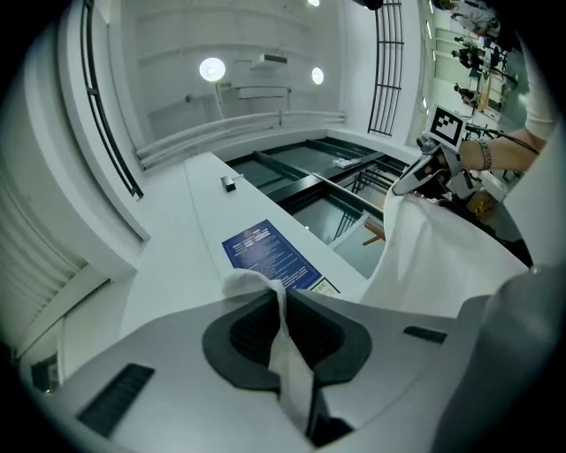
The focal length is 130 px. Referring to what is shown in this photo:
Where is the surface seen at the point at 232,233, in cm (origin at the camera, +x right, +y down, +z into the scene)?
(-28.9, 5.1, 75.4)

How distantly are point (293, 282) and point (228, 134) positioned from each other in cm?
312.3

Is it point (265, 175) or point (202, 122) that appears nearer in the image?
point (265, 175)

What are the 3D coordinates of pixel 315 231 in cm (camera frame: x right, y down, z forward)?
(33.1, 6.9, 130.3)

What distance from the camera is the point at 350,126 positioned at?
4233 mm

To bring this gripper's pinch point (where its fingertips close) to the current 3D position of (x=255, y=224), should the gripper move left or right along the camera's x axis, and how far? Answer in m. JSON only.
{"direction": "left", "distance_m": 0.168}

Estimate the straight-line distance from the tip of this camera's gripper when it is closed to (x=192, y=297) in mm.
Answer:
634

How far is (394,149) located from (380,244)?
3216 mm

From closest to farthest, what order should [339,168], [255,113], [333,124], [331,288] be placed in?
1. [331,288]
2. [339,168]
3. [255,113]
4. [333,124]

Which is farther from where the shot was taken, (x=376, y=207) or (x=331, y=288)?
(x=376, y=207)

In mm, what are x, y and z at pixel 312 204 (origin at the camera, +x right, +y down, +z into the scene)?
(379, -241, 1615)

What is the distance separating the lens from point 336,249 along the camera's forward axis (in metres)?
1.082

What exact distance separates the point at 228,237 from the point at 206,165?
147.7 cm

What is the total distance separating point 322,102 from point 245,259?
5.914m

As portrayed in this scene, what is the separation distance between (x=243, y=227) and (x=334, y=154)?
3284 mm

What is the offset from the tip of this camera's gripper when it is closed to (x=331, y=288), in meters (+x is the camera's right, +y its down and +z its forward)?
(0.198, 0.216, 0.400)

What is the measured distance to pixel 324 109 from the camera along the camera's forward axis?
404.1 cm

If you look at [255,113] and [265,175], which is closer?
[265,175]

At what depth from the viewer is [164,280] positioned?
55.5 centimetres

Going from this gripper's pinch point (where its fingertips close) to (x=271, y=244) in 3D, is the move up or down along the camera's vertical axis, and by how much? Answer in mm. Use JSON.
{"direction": "down", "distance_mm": 51}

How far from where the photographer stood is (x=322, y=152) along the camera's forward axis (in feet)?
10.452

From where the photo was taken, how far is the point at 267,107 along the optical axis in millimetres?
3167

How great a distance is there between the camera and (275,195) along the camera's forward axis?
145.4 cm

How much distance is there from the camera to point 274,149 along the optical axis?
10.262 ft

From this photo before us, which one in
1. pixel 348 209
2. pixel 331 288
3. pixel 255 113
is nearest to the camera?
pixel 331 288

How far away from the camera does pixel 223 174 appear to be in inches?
53.45

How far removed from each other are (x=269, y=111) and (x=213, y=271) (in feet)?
14.601
